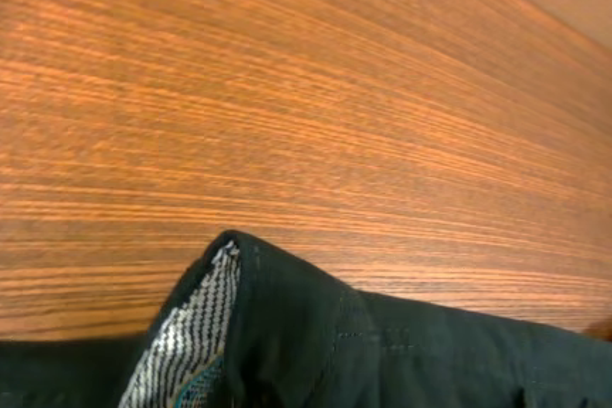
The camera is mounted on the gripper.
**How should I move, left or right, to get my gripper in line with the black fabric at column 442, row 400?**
Right

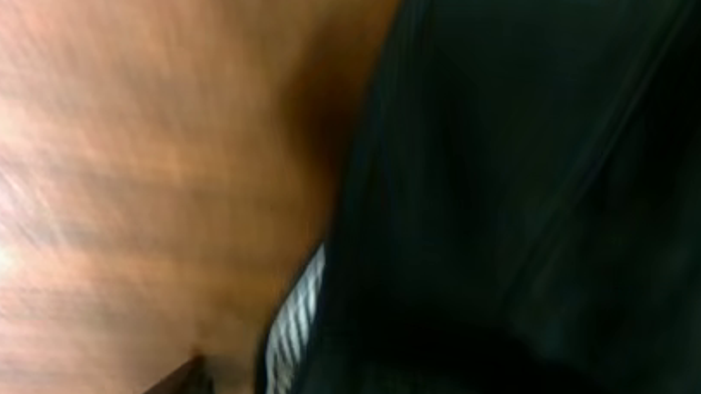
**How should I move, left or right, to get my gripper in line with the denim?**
Right

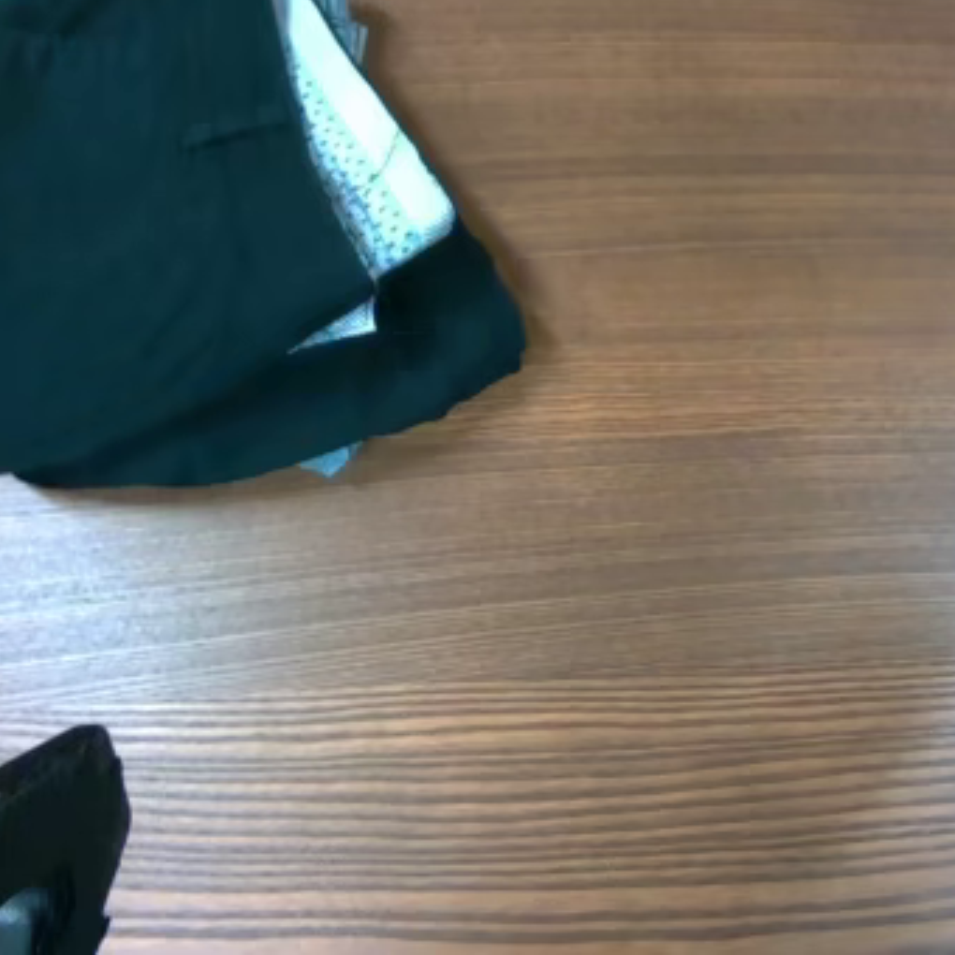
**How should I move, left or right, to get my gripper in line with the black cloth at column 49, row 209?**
Left

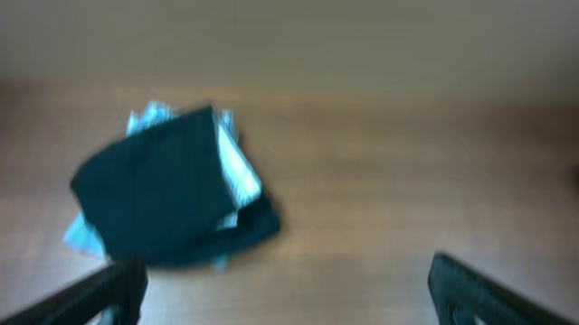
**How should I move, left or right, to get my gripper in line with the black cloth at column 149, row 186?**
Left

